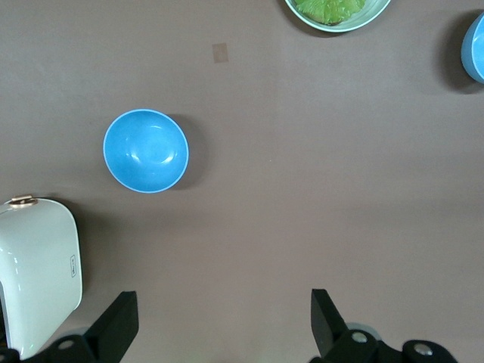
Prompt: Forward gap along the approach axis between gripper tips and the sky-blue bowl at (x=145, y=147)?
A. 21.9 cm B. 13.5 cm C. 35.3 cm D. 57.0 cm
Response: C

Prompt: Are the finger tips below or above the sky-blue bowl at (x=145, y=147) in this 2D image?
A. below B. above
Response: A

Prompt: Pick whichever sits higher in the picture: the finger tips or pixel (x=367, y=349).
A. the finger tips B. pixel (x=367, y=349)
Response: A

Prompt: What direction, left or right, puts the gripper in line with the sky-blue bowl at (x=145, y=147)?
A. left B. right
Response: A

